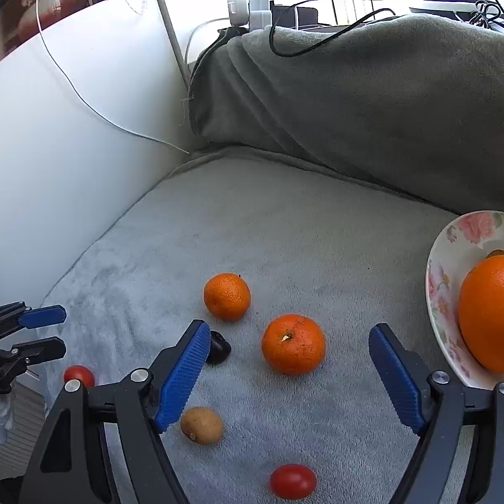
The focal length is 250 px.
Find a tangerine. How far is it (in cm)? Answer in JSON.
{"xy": [293, 344], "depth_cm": 14.1}
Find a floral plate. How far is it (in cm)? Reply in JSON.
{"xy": [487, 229], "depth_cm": 17.0}
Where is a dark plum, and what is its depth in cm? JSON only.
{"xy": [219, 347], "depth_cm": 16.5}
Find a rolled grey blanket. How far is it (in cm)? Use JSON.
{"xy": [408, 102], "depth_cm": 16.6}
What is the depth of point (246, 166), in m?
0.359
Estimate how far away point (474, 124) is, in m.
0.143
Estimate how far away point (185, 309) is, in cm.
20.9
